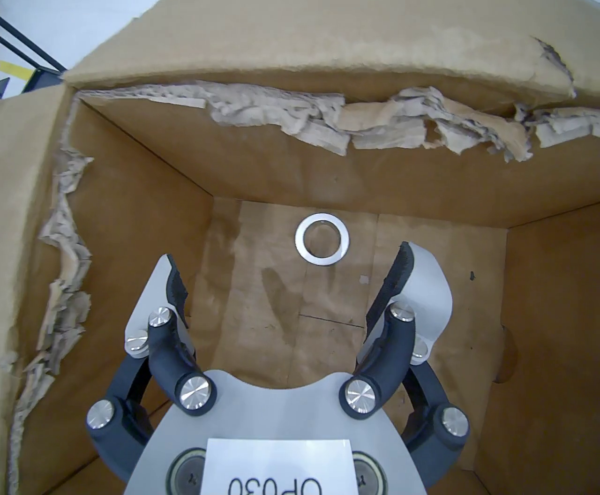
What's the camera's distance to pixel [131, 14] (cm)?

About 130.6cm

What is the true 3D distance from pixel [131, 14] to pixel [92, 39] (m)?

About 0.301m

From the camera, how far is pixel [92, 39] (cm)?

About 133.4cm

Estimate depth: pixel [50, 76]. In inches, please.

About 33.2in

